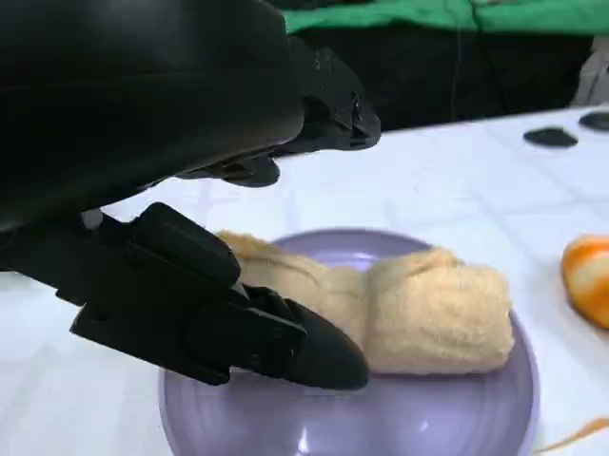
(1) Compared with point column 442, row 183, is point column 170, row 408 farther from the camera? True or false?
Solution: false
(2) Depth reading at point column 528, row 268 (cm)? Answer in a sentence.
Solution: Point column 528, row 268 has a depth from the camera of 26.8 cm.
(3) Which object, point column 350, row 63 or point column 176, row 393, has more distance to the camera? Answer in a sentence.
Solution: As for point column 350, row 63 and point column 176, row 393, the farther away is point column 350, row 63.
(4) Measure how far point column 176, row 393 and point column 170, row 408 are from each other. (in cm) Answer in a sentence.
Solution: distance from point column 176, row 393 to point column 170, row 408 is roughly 1.1 cm
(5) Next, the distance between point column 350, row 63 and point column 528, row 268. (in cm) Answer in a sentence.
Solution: The direct distance between point column 350, row 63 and point column 528, row 268 works out to 59.3 cm.
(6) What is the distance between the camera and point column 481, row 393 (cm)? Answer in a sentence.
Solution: In this image, the depth of point column 481, row 393 is roughly 19.1 cm.
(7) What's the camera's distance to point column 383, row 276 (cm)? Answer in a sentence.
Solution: The distance from the camera to point column 383, row 276 comes out to 18.9 cm.
